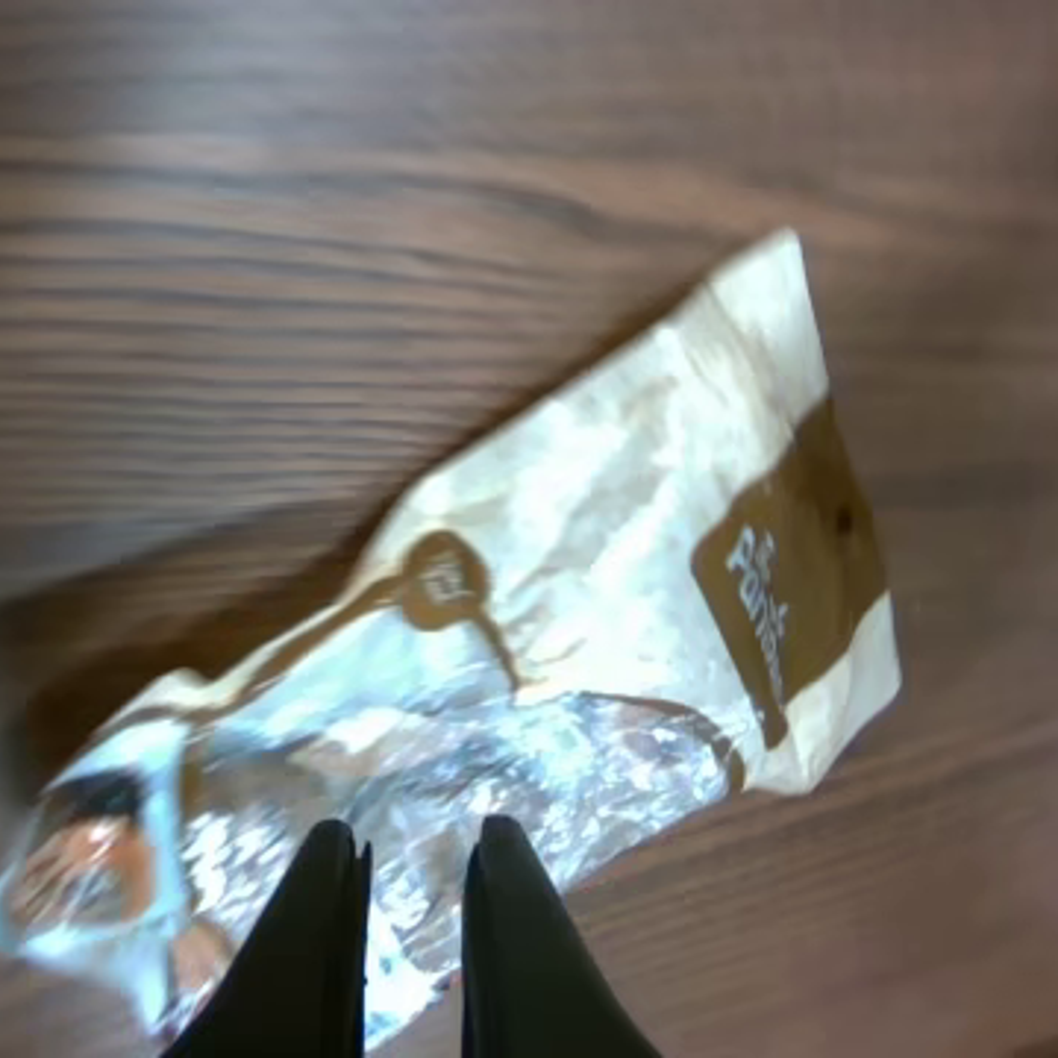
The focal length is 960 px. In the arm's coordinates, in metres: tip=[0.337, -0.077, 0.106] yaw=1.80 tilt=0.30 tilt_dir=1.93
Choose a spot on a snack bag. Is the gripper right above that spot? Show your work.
Snack bag: pixel (595, 656)
Going straight down, the gripper lands at: (236, 472)
Gap right in the image ≈ 0.075 m
Gap up in the image ≈ -0.044 m
Image right, in the arm's axes = (cos(yaw), sin(yaw)) = (cos(1.80), sin(1.80)) = (-0.227, 0.974)
Image up, in the arm's axes = (-sin(yaw), cos(yaw)) = (-0.974, -0.227)
Move = gap right · image right + gap up · image up = 0.075 · (-0.227, 0.974) + (-0.044) · (-0.974, -0.227) = (0.026, 0.083) m
New position = tip + move = (0.337, -0.077) + (0.026, 0.083) = (0.363, 0.006) m
Distance to move = √(0.026² + 0.083²) = 0.087 m
Lined up (within 0.02 m)? 0.087 ≥ 0.02, so no
